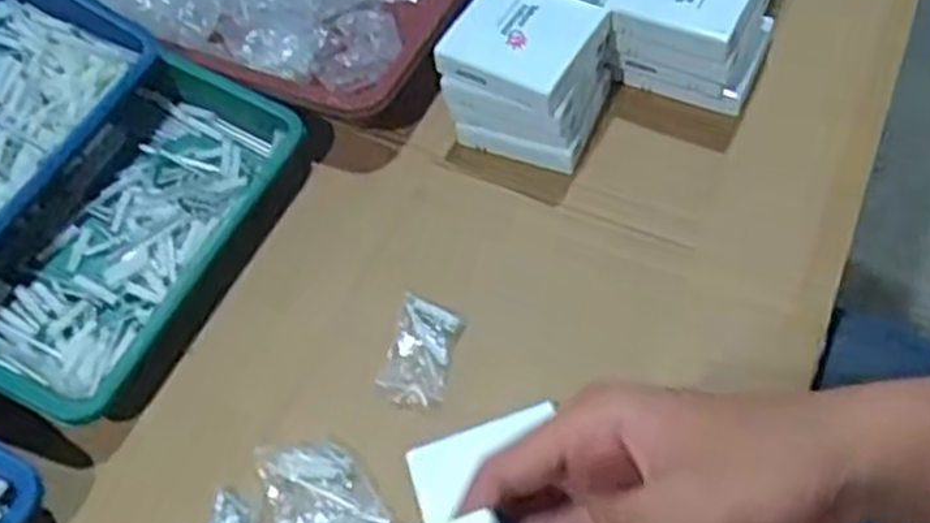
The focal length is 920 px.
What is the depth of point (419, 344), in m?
0.53
